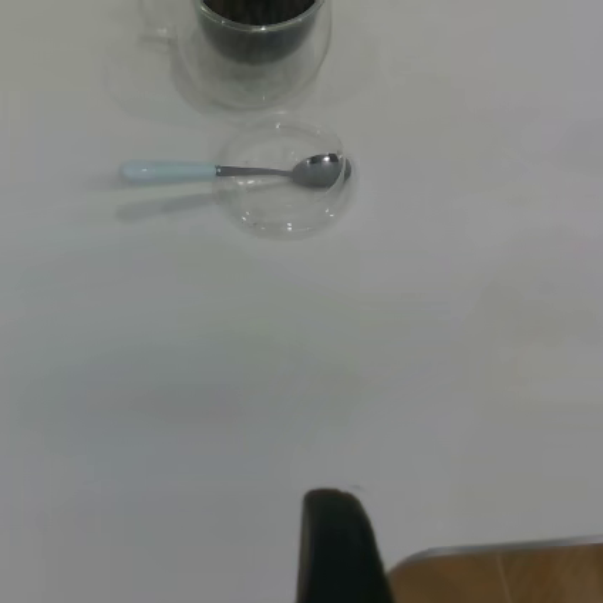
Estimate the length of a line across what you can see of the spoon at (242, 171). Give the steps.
Actual size: about 14.1 cm
Endpoints: (121, 171), (340, 171)
Size in pixels = 340 - 121 = 219 px
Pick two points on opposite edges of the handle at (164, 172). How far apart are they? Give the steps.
Actual size: about 6.1 cm
Endpoints: (121, 172), (215, 172)
Size in pixels = 215 - 121 = 94 px
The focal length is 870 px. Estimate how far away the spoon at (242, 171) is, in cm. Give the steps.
Distance from the camera = focal length * actual size / size in pixels = 870 * 14.1 / 219 = 56.0 cm
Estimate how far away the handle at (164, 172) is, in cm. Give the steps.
Distance from the camera = focal length * actual size / size in pixels = 870 * 6.1 / 94 = 56.5 cm
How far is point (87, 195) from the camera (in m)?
0.559
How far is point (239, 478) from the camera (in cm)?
47.5
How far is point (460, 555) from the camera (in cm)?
46.0
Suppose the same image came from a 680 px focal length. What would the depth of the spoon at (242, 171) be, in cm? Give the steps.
Distance from the camera = focal length * actual size / size in pixels = 680 * 14.1 / 219 = 43.8 cm
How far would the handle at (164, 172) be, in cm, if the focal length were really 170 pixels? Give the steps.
Distance from the camera = focal length * actual size / size in pixels = 170 * 6.1 / 94 = 11.0 cm
